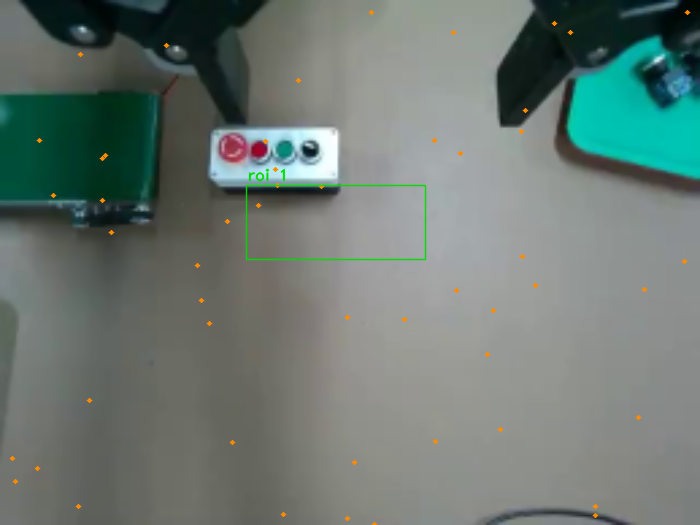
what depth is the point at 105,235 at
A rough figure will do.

62 cm

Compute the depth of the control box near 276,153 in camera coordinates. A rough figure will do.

55 cm

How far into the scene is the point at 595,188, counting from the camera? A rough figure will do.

62 cm

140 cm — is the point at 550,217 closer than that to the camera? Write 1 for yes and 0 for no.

1

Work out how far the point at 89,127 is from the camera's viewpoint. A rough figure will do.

57 cm

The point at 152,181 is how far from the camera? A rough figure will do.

57 cm

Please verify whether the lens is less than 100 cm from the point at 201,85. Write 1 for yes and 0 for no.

1

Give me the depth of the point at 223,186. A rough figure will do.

58 cm

